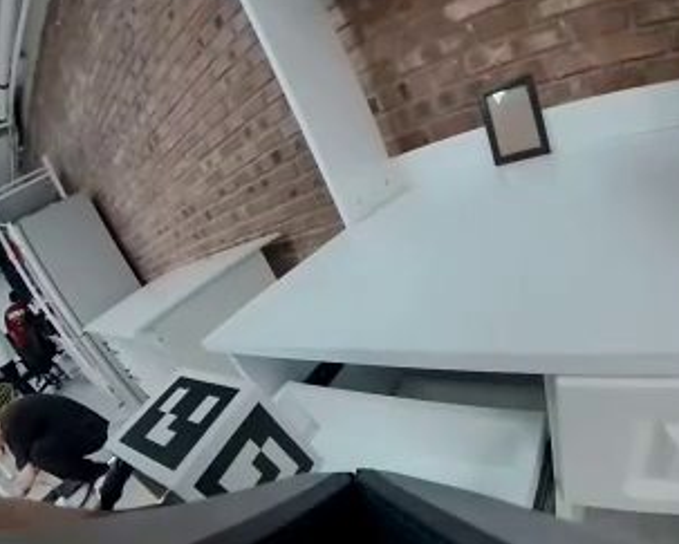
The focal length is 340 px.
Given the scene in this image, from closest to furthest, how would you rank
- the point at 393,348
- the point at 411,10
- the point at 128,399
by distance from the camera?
the point at 393,348
the point at 411,10
the point at 128,399

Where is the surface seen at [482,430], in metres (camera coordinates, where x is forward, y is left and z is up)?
(0.279, -0.134, -0.148)

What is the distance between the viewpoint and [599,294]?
0.174 m

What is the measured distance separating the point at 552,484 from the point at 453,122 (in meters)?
0.723

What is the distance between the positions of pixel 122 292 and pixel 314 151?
2.089 metres

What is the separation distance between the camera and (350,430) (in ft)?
1.367

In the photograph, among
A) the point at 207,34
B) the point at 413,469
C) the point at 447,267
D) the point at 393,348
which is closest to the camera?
the point at 393,348

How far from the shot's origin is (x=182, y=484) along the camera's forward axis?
111 mm

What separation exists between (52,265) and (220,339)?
84.69 inches

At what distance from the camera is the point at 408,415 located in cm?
33.1

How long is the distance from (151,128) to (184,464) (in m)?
1.611

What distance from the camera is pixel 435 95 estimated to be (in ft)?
2.317

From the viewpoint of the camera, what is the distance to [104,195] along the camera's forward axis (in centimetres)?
198.1

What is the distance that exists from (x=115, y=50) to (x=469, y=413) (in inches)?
71.97

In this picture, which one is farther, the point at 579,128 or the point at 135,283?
the point at 135,283

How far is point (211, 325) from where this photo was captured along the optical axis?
97.9 centimetres

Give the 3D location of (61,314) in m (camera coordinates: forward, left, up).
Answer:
(1.829, 1.807, -0.248)

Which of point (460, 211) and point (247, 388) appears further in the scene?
point (460, 211)

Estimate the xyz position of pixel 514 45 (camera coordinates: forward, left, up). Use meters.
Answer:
(0.565, -0.344, 0.460)

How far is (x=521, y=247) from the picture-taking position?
272 millimetres

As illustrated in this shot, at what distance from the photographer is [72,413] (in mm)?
1651

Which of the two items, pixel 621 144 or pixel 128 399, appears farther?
pixel 128 399

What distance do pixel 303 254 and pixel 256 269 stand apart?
18.7 cm
